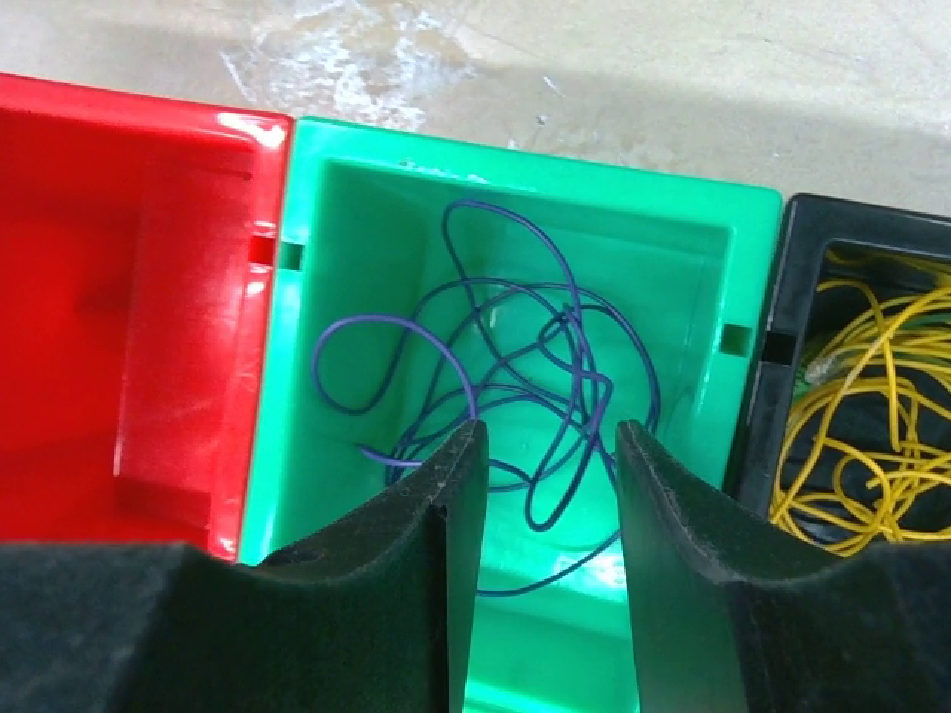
- Relative to the gripper, how far over to the left or right is the red bin at pixel column 101, row 193? Reply in plain English.
- Close to 165mm to the left.
- What is the remaining forward travel for the fingers to reach the red bin at pixel column 101, row 193? Reply in plain English.
- About 114mm.
- What is the fingertip distance to the green bin at pixel column 556, row 632? Reply in plain English.
- Estimated at 119mm.
